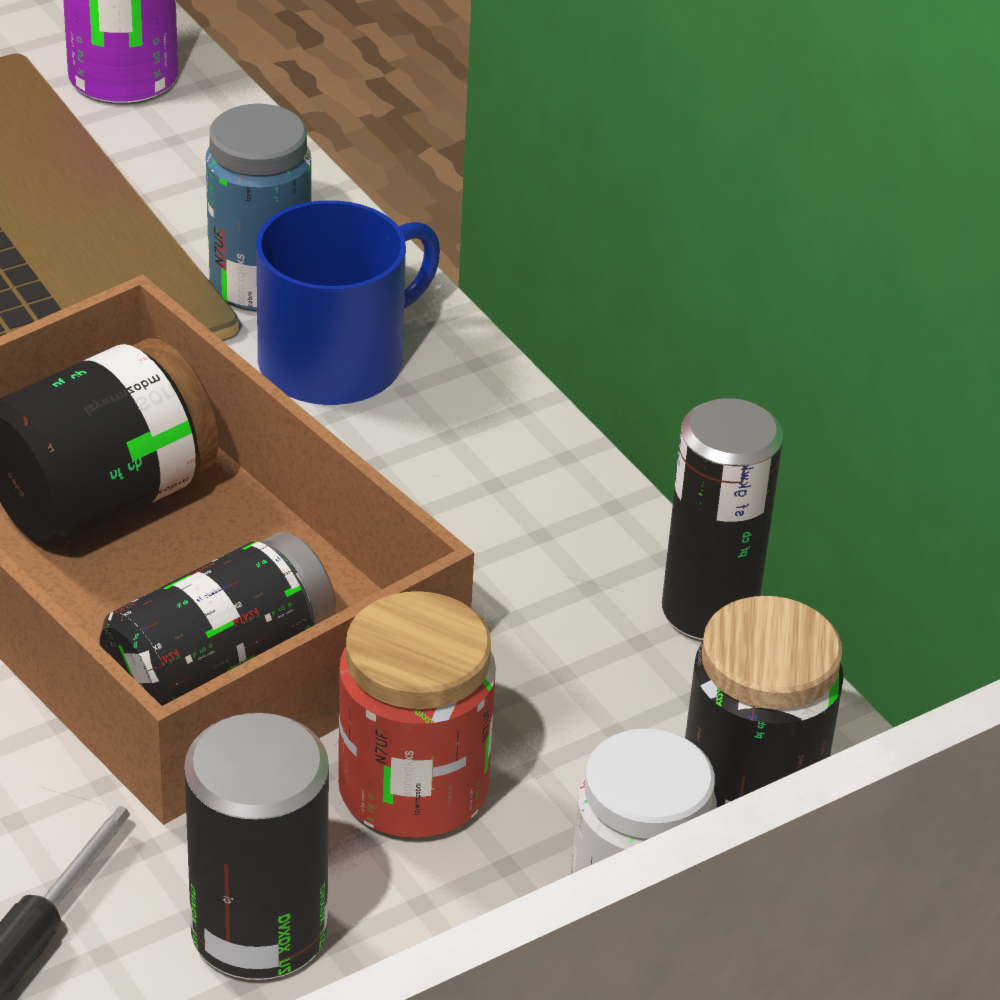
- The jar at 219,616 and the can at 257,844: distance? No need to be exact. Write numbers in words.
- Twenty centimetres.
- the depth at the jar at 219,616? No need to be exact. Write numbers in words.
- One hundred forty-eight centimetres.
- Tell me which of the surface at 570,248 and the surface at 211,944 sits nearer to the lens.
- The surface at 211,944.
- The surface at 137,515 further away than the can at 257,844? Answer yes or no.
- Yes.
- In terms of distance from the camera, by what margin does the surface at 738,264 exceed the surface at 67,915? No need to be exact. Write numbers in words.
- Seventy-eight centimetres.
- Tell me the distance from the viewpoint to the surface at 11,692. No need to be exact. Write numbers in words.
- One hundred fifty-two centimetres.
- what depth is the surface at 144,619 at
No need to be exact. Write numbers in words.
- One hundred forty-seven centimetres.
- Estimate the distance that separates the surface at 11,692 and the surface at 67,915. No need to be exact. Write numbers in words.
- Sixteen centimetres.
